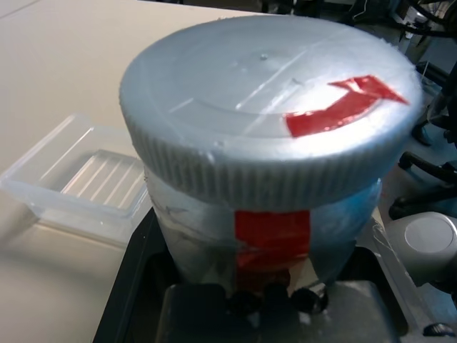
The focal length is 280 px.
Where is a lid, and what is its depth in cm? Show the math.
Location: (264, 99)
Opposite edges: (123, 113), (415, 113)
Size in pixels = 415 − 123 = 292 px
Real size ≈ 5.8 cm
Distance from the camera = focal length × real size / size in pixels = 280 × 5.8 / 292 = 5.6 cm
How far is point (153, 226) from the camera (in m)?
0.09
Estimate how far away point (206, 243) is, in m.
0.07
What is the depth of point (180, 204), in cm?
6.3
